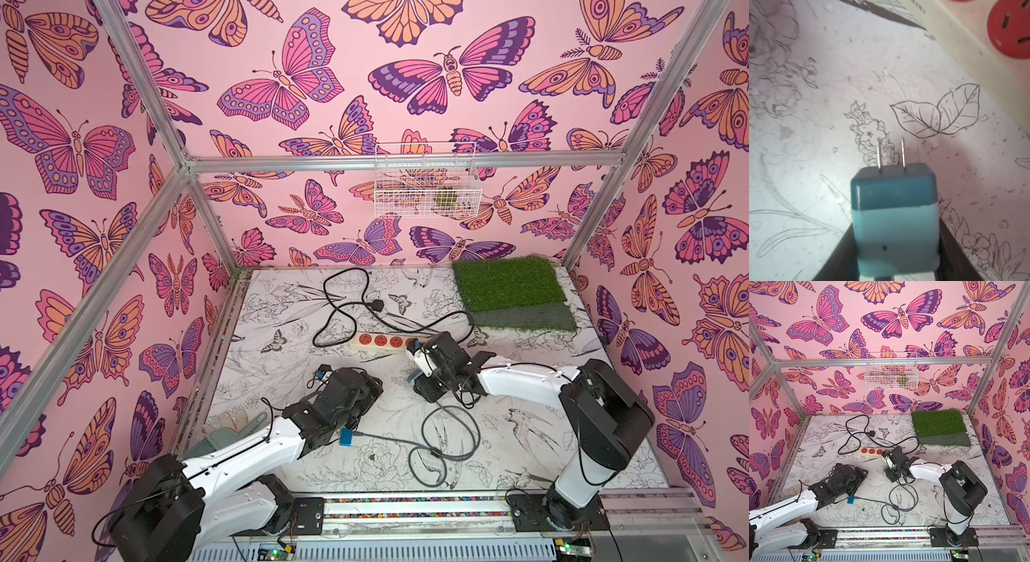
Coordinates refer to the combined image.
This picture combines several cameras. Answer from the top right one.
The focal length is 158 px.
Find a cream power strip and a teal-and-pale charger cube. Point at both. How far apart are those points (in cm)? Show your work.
Cream power strip: pixel (1029, 61), depth ≈ 8.6 cm
Teal-and-pale charger cube: pixel (895, 219), depth ≈ 7.1 cm
Offset across the image ≈ 10.3 cm
Depth offset = 8.6 − 7.1 = 1.5 cm
Total distance = √(offset across the image² + depth offset²) = √(10.3² + 1.5²) = 10.4 cm
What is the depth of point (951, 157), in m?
0.117
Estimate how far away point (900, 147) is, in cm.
12.1
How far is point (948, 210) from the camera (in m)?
0.116
